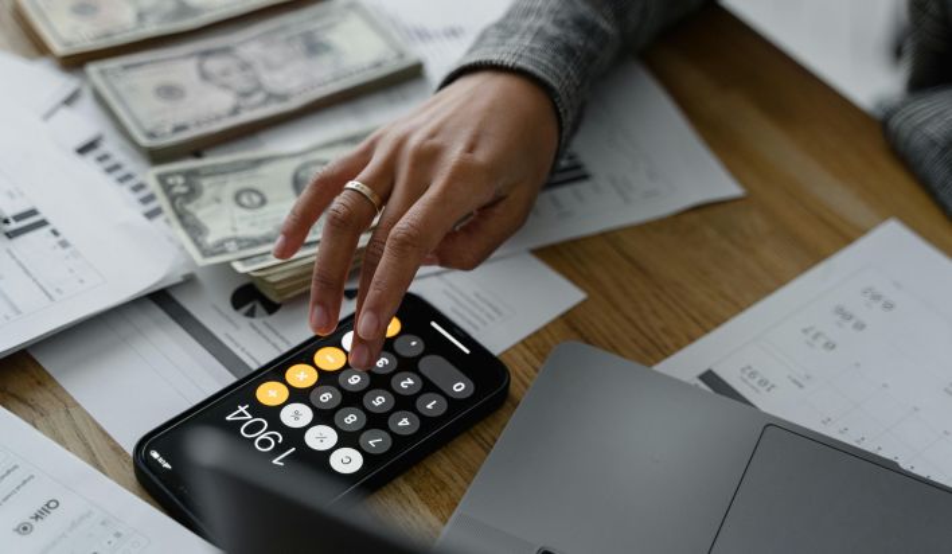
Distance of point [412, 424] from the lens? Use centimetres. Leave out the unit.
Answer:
61.1
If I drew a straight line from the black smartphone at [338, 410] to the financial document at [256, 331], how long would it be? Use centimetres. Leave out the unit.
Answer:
7.1
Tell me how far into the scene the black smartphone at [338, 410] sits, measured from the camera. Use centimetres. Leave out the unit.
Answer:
61.1
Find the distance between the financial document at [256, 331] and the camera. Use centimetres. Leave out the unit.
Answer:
66.0
